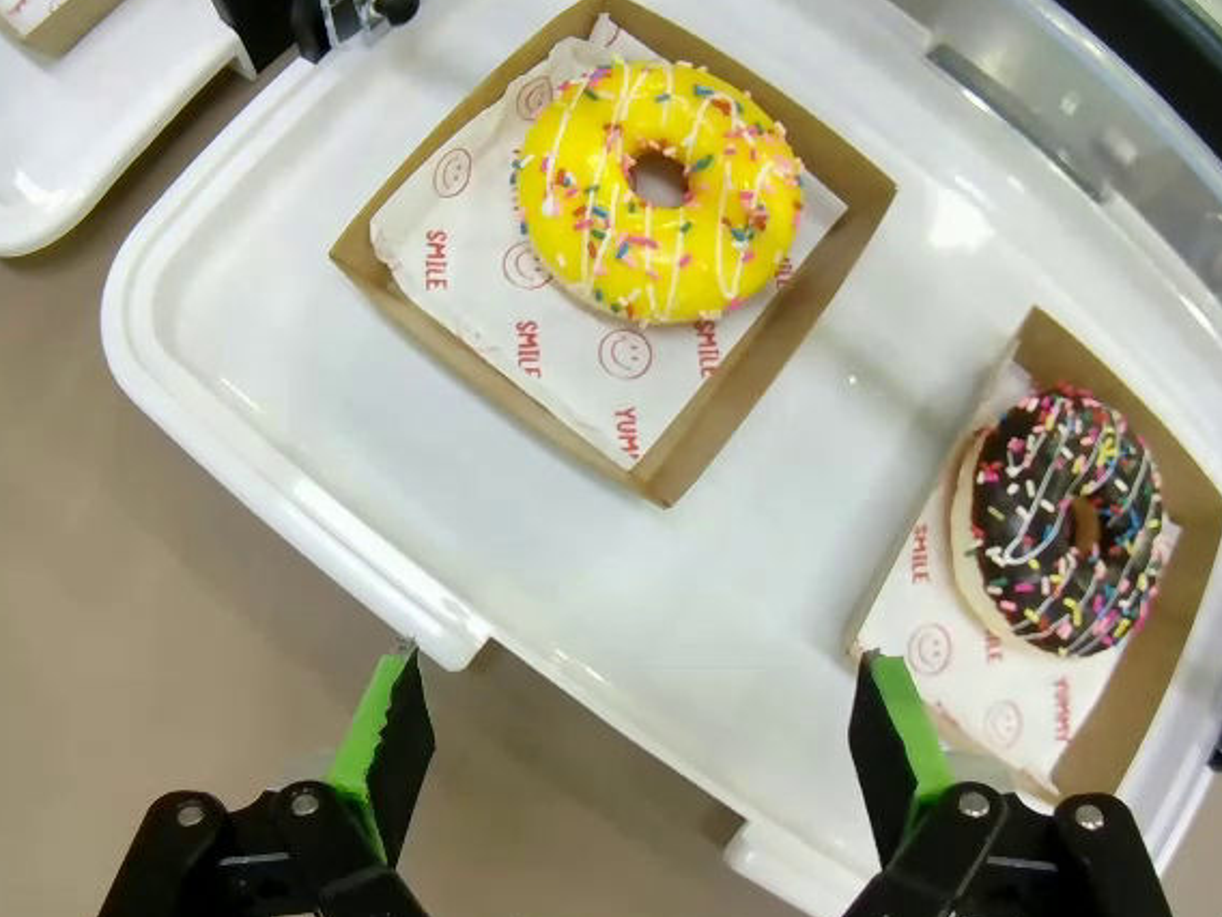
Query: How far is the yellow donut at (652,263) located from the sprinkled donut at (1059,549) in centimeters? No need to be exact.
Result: 16 cm
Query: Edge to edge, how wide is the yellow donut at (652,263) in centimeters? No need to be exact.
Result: 9 cm
